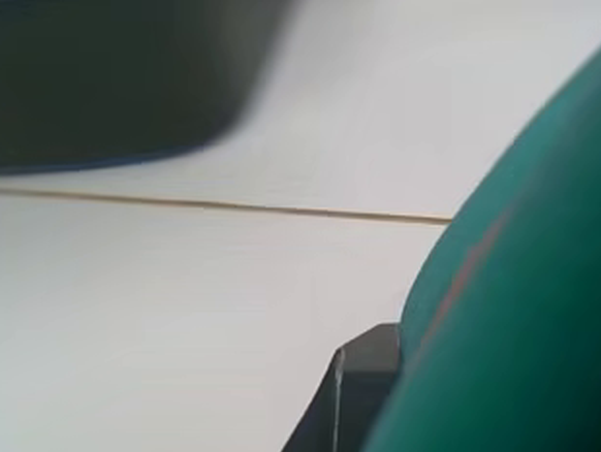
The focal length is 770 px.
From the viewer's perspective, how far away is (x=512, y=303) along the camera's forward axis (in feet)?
0.19

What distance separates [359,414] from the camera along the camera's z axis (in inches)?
2.87

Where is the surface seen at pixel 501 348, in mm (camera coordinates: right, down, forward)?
(16, 9, 58)

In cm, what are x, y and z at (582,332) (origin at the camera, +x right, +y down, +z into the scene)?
(2.1, 0.8, 5.5)

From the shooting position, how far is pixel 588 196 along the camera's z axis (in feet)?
0.19

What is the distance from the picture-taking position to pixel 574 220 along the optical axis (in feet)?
0.19

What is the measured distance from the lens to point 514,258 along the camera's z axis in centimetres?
6.0

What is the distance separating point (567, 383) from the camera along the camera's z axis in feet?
0.18

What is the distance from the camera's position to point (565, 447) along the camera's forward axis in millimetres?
56

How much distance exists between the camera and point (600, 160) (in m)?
0.06

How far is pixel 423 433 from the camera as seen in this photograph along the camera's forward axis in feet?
0.20
